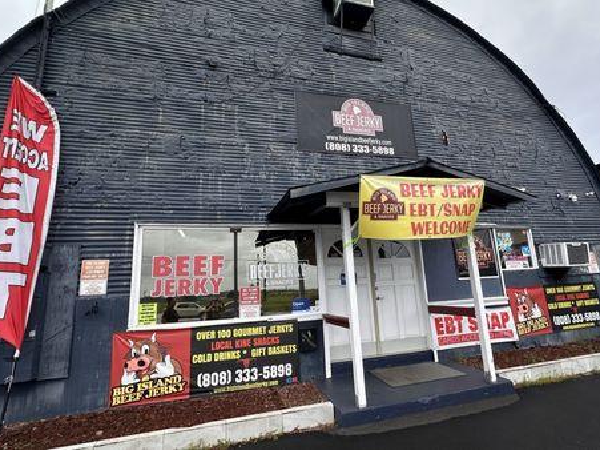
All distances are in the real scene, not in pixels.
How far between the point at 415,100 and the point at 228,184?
4710mm

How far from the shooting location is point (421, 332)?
593 centimetres

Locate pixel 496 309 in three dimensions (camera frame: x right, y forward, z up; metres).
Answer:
(3.97, 6.22, -1.70)

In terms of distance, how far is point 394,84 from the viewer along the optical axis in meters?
7.14

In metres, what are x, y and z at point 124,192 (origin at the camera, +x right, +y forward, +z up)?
(-2.75, 5.22, 0.51)

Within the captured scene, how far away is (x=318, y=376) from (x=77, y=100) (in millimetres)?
5986

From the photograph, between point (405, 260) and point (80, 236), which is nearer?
point (80, 236)

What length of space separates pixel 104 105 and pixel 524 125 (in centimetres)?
942

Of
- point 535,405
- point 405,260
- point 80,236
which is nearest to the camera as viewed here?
point 535,405

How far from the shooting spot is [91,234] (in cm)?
494

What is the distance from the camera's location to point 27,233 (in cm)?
439

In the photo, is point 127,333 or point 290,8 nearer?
point 127,333

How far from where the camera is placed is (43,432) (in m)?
3.94

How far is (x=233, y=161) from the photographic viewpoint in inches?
226

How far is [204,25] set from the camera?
249 inches

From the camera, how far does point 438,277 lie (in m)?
6.16

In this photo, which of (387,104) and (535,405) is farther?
(387,104)

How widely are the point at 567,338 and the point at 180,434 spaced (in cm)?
751

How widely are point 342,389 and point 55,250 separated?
180 inches

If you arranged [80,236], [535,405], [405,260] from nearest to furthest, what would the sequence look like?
[535,405], [80,236], [405,260]

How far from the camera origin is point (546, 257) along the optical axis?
6.73 meters

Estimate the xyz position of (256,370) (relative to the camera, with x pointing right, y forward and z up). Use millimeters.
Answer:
(-651, 4938, -2226)

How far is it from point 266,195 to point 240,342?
8.11ft
